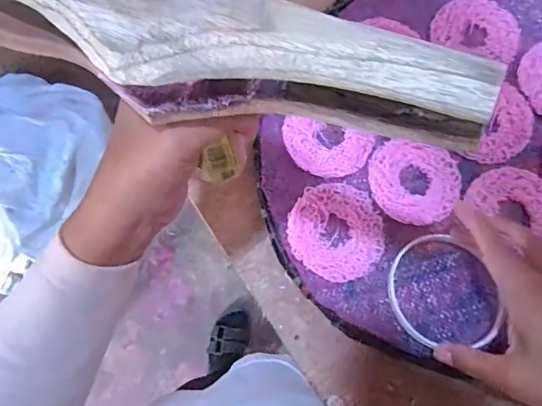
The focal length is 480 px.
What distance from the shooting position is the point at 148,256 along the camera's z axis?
4.392ft

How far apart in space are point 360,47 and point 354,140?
0.863 feet

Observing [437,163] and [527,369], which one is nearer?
[527,369]

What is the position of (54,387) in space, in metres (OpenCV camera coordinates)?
(-0.132, 0.113, 0.308)

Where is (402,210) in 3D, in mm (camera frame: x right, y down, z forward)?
(113, 6, 417)

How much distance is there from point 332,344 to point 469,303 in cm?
11.6

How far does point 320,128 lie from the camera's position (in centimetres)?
43.0

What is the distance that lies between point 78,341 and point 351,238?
22.2 centimetres

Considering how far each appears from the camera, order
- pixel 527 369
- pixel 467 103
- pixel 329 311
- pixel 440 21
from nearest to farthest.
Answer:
pixel 467 103
pixel 527 369
pixel 329 311
pixel 440 21

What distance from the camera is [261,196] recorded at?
1.362 ft

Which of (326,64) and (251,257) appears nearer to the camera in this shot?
(326,64)

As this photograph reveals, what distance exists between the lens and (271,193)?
1.357ft

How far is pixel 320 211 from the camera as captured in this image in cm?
41.1

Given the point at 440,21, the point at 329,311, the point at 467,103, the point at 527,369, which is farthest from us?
the point at 440,21

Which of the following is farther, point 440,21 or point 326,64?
point 440,21

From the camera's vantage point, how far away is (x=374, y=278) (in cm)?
40.4

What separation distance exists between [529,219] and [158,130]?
0.337m

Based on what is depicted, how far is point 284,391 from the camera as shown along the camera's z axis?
46.3cm

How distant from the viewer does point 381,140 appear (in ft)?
1.411

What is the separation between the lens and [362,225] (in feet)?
1.359

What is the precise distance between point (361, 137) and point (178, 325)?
1022 mm

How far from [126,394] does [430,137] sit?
1.267 metres

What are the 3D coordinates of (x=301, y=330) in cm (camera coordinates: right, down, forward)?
(2.6, 10.5, 41.2)
